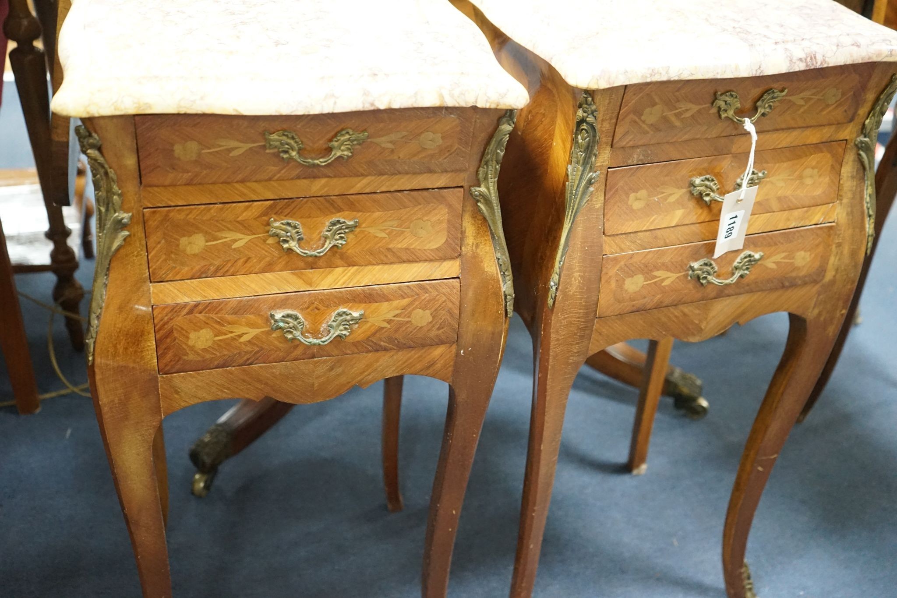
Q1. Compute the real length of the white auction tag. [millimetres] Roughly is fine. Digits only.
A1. 74

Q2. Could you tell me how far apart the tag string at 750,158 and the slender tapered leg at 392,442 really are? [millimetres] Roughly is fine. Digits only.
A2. 598

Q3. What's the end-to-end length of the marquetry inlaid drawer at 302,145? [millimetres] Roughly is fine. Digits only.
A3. 271

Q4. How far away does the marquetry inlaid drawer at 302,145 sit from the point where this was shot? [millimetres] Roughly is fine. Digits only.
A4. 1053

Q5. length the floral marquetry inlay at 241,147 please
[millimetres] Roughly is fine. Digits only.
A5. 216

